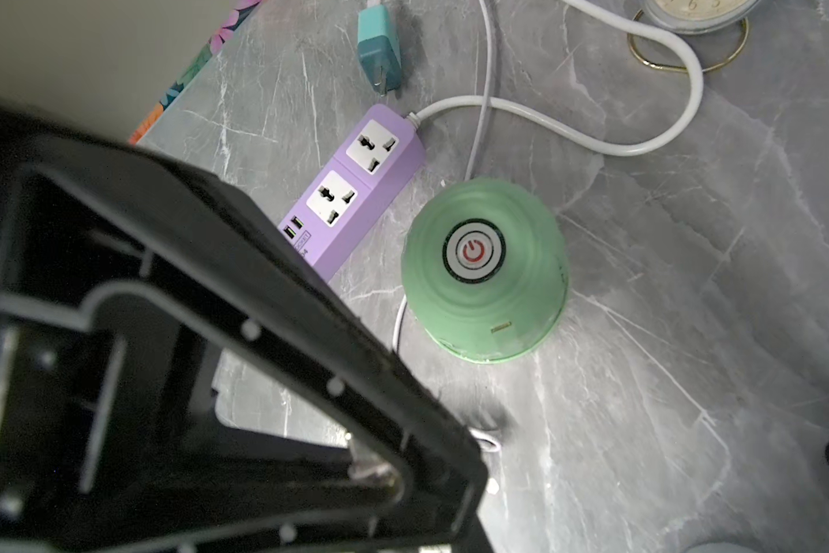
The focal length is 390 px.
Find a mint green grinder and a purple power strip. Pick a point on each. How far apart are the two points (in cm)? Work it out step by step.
Mint green grinder: at (484, 271), depth: about 17.6 cm
Purple power strip: at (356, 185), depth: about 30.3 cm
Gap across the image: about 10.5 cm
Depth gap = 30.3 - 17.6 = 12.7 cm
Distance = sqrt(gap across the image^2 + depth gap^2) = sqrt(10.5^2 + 12.7^2) = 16.5 cm
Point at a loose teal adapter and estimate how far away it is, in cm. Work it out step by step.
Pixel: (378, 48)
Opposite edges: (357, 46), (399, 40)
Apparent size = sqrt((399 - 357)^2 + (46 - 40)^2) = 42 px
Real size: about 3.5 cm
Distance from the camera = focal length * real size / apparent size = 390 * 3.5 / 42 = 32.5 cm
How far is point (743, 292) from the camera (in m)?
0.242
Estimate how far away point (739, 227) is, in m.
0.249
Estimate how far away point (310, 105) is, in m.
0.373
